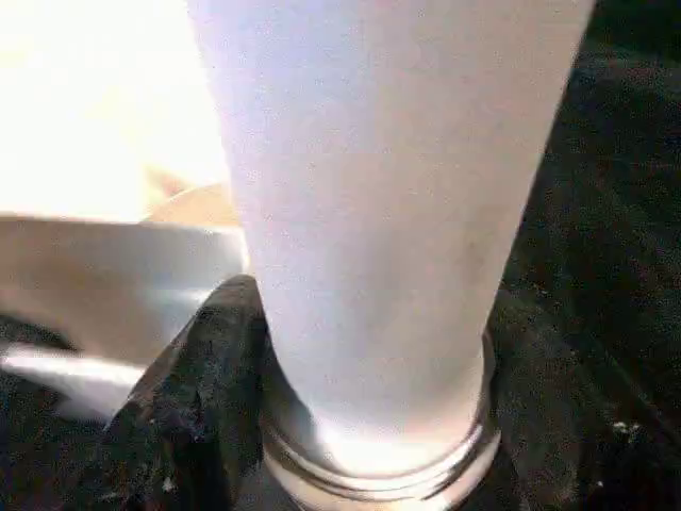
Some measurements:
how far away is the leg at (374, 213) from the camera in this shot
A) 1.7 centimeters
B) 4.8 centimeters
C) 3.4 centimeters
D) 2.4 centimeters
B

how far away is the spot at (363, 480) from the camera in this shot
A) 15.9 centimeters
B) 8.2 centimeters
B

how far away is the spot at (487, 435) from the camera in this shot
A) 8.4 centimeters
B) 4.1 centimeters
A

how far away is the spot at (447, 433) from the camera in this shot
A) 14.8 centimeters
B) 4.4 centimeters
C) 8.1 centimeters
C

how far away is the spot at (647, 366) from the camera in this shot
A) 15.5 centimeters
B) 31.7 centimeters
A

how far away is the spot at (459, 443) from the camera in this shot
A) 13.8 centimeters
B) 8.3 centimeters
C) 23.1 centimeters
B

